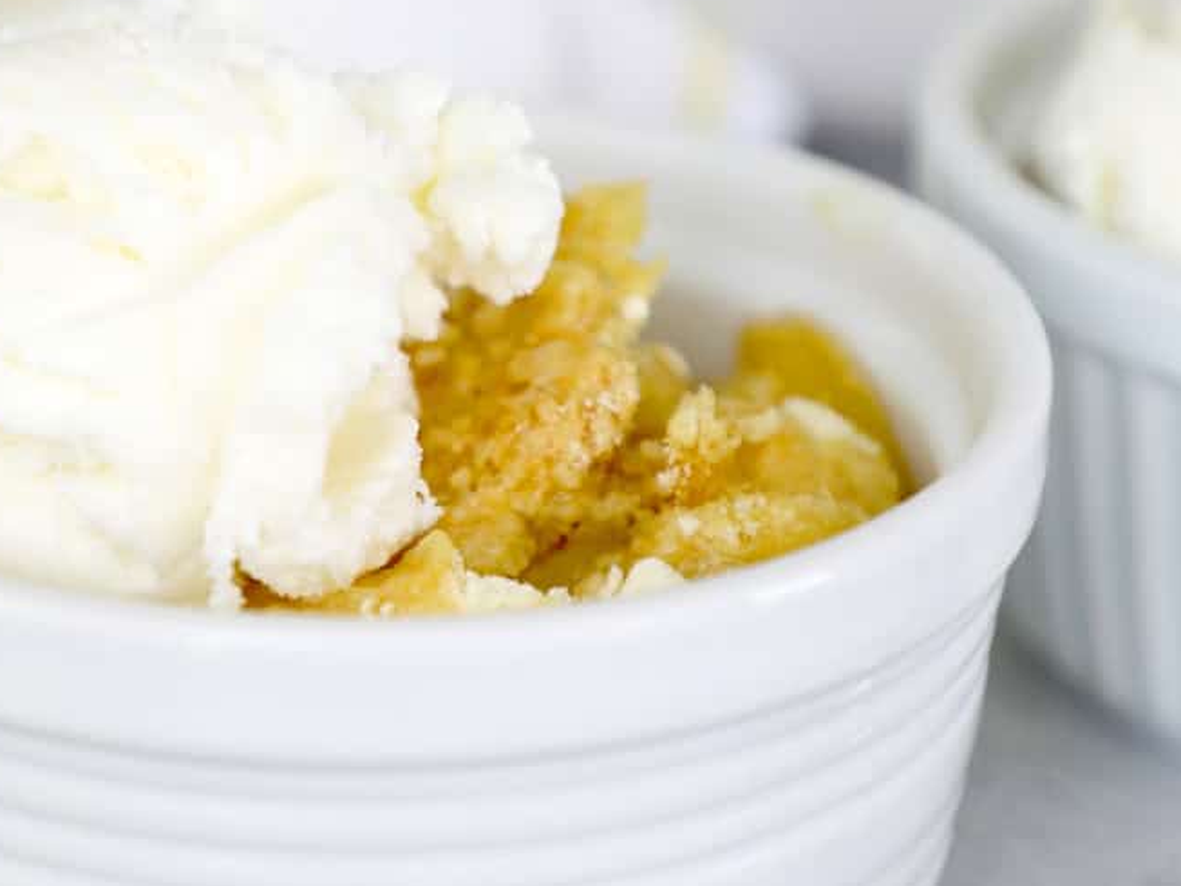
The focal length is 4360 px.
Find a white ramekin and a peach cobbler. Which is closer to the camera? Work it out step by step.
White ramekin: pixel (396, 769), depth ~ 29.3 cm
Peach cobbler: pixel (619, 442), depth ~ 33.1 cm
Comparison: 29.3 < 33.1
Closer: white ramekin
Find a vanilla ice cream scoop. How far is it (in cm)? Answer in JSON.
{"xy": [143, 302], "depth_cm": 31.7}
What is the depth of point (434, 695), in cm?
28.9
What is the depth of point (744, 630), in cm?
29.6
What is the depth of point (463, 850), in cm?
29.8
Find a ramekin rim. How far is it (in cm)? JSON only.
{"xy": [404, 635], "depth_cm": 28.9}
